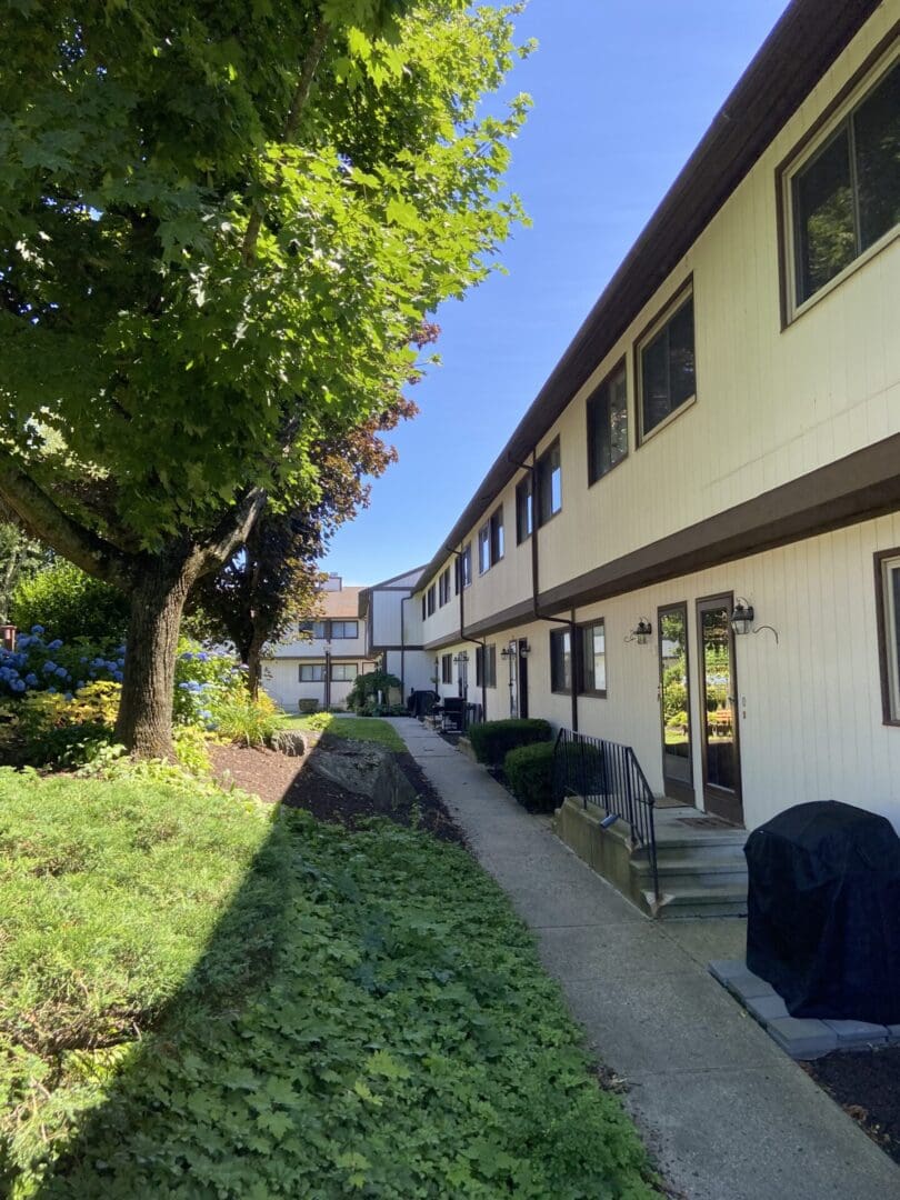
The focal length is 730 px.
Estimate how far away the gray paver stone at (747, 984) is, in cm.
438.3
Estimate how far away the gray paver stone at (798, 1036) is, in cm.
377.2
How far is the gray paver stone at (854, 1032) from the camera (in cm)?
378.9
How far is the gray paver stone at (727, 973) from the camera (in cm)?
463.3
